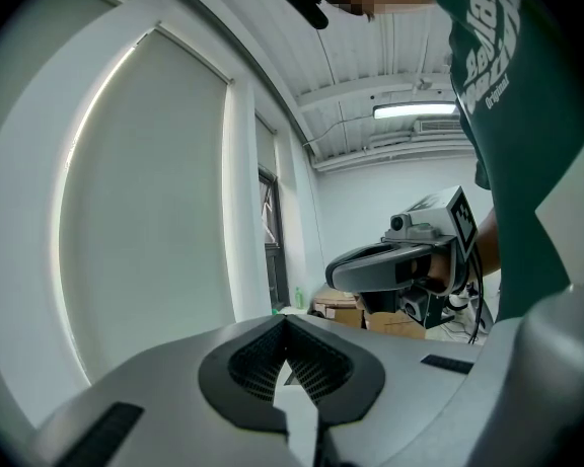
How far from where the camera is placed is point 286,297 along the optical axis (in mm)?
1620

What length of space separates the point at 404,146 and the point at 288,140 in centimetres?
199.8

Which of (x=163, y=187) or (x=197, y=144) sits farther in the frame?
(x=197, y=144)

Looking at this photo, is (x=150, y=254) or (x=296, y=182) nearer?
(x=150, y=254)

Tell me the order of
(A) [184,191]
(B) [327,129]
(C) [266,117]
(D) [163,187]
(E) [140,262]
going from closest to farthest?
1. (E) [140,262]
2. (D) [163,187]
3. (A) [184,191]
4. (C) [266,117]
5. (B) [327,129]

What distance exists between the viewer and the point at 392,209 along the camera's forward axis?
2557mm

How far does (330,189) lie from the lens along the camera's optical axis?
2.983 m

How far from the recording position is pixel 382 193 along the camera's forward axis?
8.629 ft

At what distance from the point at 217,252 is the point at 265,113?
5.080 feet

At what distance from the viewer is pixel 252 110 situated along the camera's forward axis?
38.92 inches

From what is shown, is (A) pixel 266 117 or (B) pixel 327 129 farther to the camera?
(B) pixel 327 129

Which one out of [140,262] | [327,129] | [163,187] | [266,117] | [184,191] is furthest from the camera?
[327,129]

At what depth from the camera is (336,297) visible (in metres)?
1.467

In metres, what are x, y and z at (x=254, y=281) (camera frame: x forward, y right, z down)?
(0.834, -0.211, 0.274)

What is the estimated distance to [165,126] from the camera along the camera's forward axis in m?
0.542

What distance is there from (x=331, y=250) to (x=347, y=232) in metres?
0.468

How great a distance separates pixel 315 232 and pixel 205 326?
179.8 centimetres

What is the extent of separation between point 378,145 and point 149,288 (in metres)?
3.312

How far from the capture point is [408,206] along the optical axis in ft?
8.041

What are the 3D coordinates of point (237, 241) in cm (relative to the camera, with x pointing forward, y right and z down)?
(87.8, -32.4, 4.7)

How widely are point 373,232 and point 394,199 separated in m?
0.747

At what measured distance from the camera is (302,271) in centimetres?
158.4

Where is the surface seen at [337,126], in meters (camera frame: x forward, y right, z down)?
(2.103, 0.715, -1.682)
